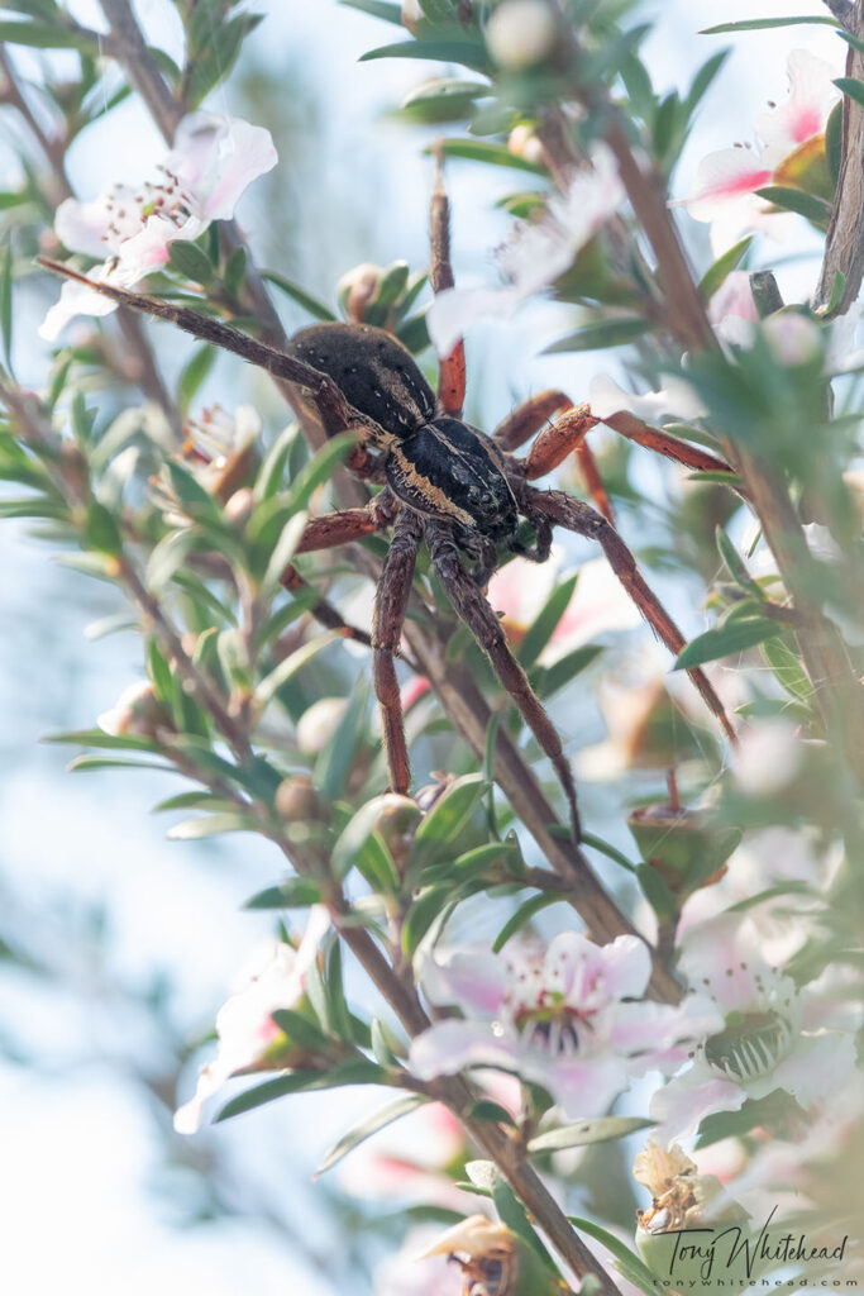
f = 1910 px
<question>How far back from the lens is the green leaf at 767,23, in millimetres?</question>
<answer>The depth is 101 millimetres.</answer>
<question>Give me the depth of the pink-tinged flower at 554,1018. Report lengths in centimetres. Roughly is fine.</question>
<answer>Approximately 10 centimetres.</answer>
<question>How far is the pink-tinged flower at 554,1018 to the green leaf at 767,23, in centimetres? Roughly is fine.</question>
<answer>Around 5 centimetres.</answer>
